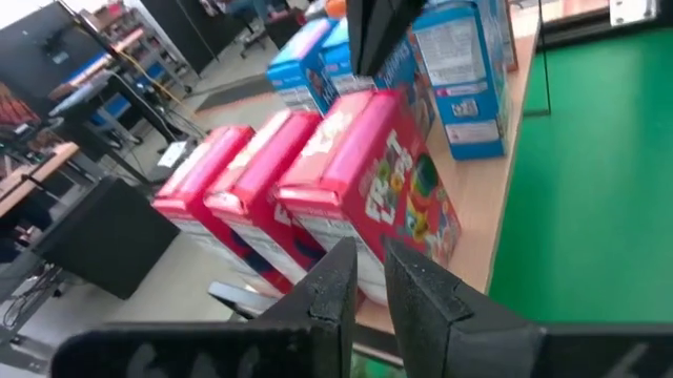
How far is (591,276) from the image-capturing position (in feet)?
1.03

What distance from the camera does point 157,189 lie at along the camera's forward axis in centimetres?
292.0

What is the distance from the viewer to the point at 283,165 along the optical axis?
0.18 meters

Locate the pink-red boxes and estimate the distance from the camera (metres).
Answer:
[347,180], 0.142 metres

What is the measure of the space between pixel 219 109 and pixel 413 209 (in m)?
4.00

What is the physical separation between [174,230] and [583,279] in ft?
8.24

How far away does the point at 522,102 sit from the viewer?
298mm

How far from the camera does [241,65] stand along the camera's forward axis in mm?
4593

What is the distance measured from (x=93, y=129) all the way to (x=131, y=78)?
56.5 centimetres

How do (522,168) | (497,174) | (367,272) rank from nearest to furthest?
(367,272) < (497,174) < (522,168)

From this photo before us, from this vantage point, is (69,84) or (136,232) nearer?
(136,232)

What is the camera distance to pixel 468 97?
23.3 cm

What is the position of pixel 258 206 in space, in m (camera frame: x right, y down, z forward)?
(-0.040, 0.007, 0.167)

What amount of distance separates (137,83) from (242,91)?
1.11 m

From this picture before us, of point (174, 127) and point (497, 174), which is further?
point (174, 127)

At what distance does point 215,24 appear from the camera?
16.216ft

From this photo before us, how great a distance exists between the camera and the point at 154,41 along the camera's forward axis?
442.5 centimetres

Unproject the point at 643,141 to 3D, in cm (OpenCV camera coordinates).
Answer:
(34.2, -5.7, 38.0)
